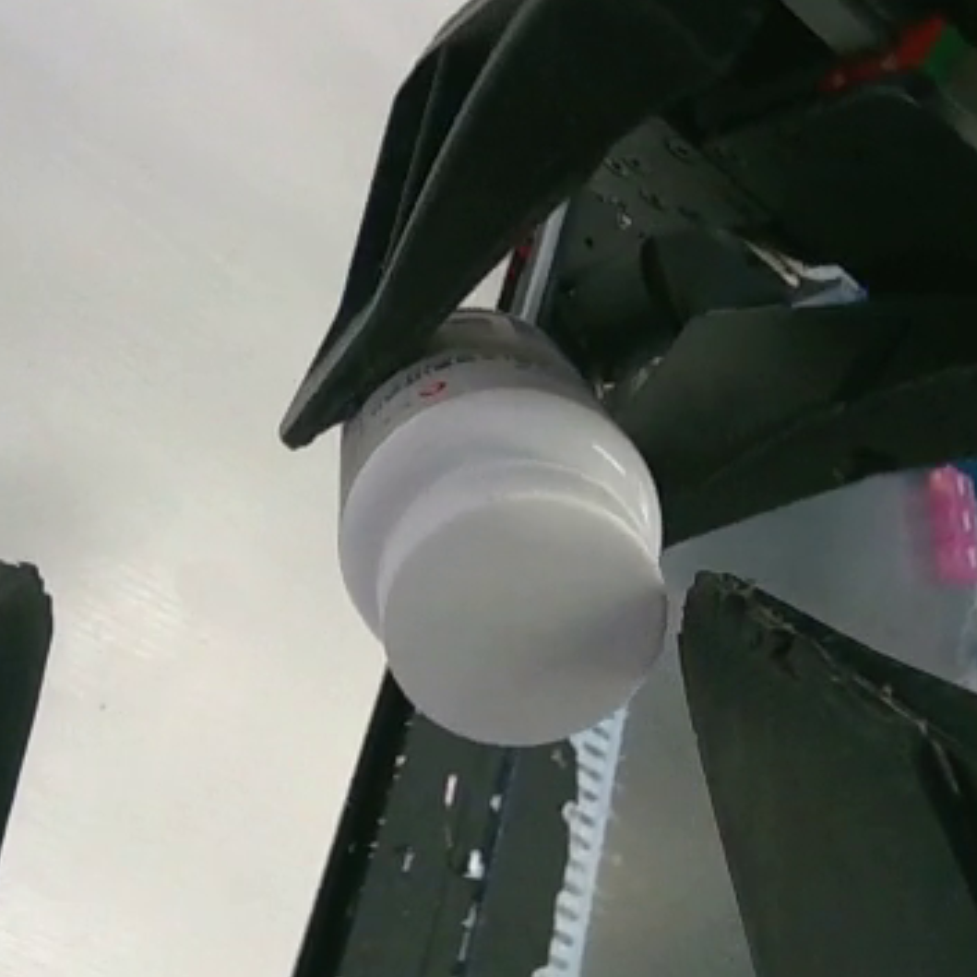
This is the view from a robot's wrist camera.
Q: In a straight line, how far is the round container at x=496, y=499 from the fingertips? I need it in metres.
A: 0.023
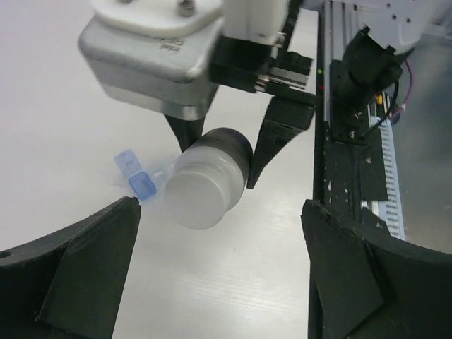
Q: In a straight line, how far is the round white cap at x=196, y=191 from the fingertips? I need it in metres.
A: 0.018
